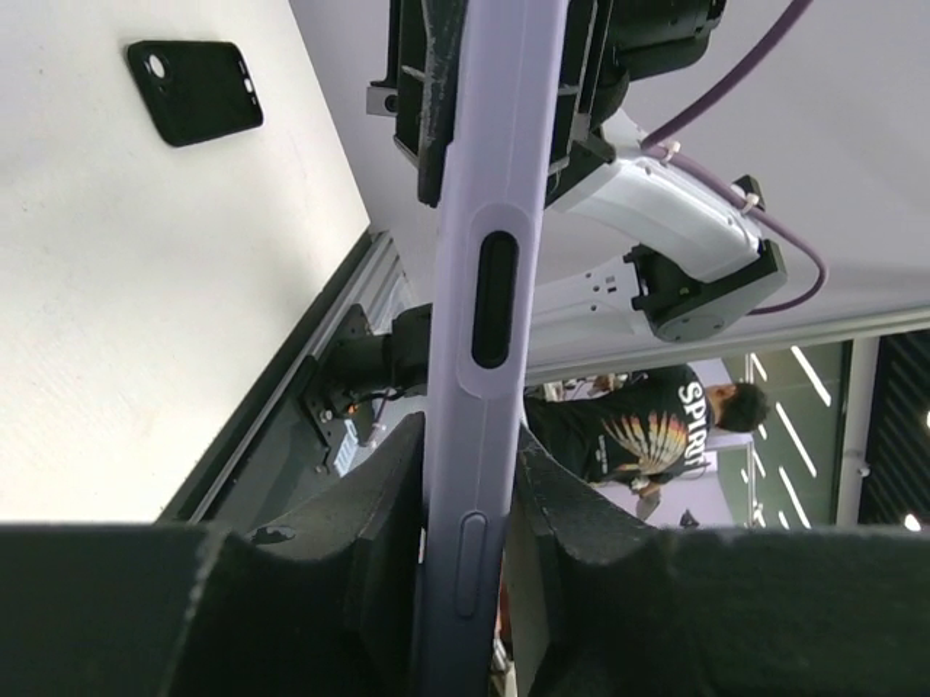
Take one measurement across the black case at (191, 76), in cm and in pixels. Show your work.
Physical size ≈ 7.8 cm
Edge pixels: (182, 40), (209, 138)
Size in the image = √((209 − 182)² + (138 − 40)²) = 102 px
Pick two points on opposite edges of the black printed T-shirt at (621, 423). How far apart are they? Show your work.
Physical size ≈ 34.6 cm
Edge pixels: (614, 390), (633, 477)
Size in the image = √((633 − 614)² + (477 − 390)²) = 89 px
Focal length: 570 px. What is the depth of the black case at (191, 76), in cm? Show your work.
Distance from the camera = focal length × physical size ÷ size in the image = 570 × 7.8 ÷ 102 = 43.6 cm
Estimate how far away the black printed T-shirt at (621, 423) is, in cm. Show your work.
Distance from the camera = focal length × physical size ÷ size in the image = 570 × 34.6 ÷ 89 = 221.6 cm
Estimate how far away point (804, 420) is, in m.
4.06
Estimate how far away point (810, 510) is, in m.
4.32
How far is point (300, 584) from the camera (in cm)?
4.6
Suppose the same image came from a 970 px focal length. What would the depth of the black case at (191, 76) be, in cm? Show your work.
Distance from the camera = focal length × physical size ÷ size in the image = 970 × 7.8 ÷ 102 = 74.2 cm
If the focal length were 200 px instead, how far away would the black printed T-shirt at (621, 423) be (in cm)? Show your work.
Distance from the camera = focal length × physical size ÷ size in the image = 200 × 34.6 ÷ 89 = 77.8 cm
